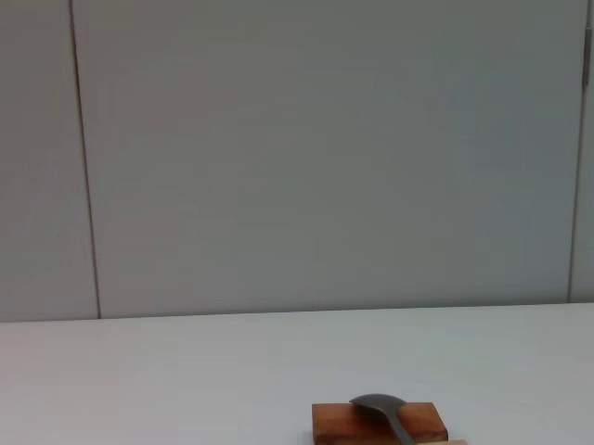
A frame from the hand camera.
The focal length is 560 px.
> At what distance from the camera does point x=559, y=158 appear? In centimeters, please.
I'd say 46.0 centimeters.
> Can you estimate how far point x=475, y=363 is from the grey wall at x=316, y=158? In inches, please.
roughly 7.7 inches
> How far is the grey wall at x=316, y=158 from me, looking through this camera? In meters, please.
Somewhere near 0.454 meters.
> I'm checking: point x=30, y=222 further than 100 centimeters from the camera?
No.
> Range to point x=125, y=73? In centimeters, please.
It's about 43.5 centimeters away.
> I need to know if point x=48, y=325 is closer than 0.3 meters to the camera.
No.
